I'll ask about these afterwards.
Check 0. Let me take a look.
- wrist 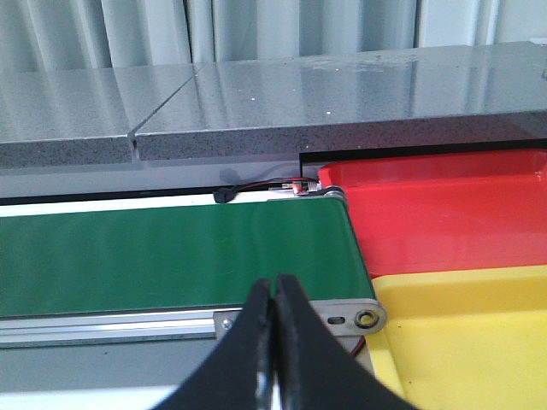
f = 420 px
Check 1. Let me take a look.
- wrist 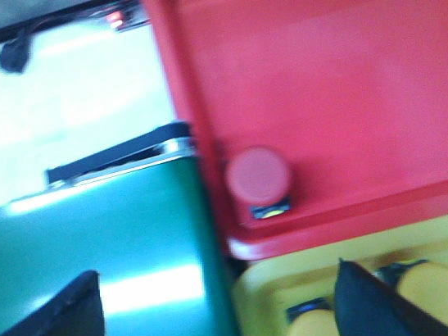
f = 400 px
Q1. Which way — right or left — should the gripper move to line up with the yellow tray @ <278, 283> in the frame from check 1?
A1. Right

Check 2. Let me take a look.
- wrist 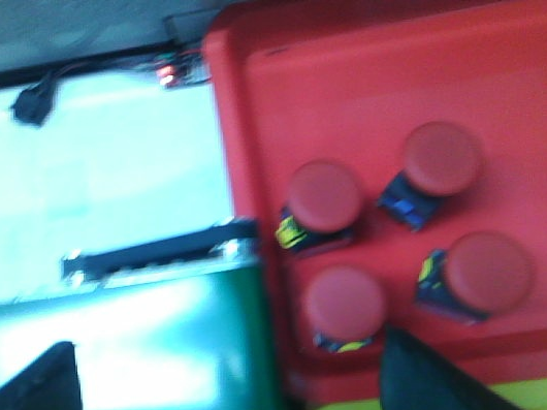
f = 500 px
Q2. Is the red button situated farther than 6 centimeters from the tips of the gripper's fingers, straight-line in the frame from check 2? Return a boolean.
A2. True

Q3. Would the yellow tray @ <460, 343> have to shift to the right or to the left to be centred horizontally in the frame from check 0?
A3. Left

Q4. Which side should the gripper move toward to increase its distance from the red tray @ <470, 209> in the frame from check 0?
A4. Left

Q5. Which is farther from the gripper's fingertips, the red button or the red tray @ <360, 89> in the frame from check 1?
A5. The red tray

